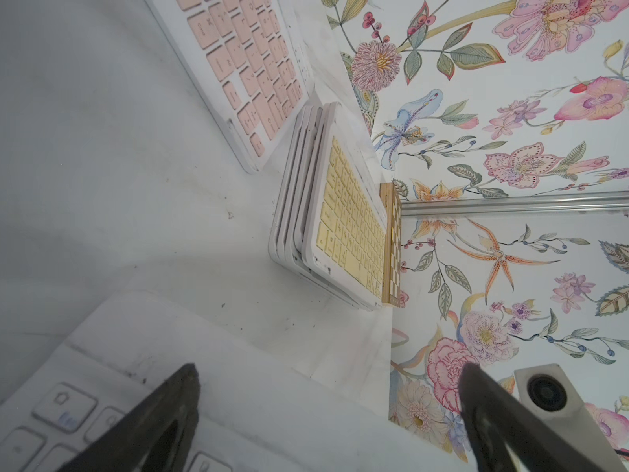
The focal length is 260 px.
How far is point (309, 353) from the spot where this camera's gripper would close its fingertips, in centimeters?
18.0

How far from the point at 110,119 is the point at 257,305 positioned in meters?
0.130

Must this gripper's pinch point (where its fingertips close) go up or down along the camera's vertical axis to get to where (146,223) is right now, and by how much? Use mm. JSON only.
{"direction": "up", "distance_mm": 54}

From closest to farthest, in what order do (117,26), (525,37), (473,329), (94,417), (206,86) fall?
1. (94,417)
2. (117,26)
3. (206,86)
4. (525,37)
5. (473,329)

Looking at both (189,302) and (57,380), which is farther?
(189,302)

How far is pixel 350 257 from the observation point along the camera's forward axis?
26.7cm

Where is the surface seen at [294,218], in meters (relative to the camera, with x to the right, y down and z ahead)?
(-0.015, -0.013, 0.210)

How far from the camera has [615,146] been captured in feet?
1.576

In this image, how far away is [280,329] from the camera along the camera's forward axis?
220 millimetres

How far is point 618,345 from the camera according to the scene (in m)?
0.534

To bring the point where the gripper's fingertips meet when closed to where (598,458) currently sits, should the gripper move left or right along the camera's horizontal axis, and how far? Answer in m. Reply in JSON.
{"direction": "right", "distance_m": 0.167}

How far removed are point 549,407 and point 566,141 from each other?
1.821 ft

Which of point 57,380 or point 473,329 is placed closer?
point 57,380

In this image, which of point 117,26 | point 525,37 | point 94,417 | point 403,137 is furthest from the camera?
point 403,137

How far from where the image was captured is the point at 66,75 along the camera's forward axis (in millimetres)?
100

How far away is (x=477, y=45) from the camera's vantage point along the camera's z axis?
1.223 feet

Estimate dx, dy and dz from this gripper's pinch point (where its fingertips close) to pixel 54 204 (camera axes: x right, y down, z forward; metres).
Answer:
(-0.096, -0.059, 0.001)

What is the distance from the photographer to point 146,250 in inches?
4.91

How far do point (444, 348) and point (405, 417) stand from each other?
0.189 m

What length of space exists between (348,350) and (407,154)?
45.5 centimetres

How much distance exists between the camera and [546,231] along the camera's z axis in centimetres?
65.3

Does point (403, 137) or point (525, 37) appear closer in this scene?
point (525, 37)

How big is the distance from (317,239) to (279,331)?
0.256 feet

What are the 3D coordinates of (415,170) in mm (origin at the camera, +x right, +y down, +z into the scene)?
(266, -161, 671)

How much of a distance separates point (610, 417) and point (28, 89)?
907 millimetres

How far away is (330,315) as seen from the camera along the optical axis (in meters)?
0.312

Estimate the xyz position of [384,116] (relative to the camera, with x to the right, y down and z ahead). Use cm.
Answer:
(14.4, -22.8, 52.5)
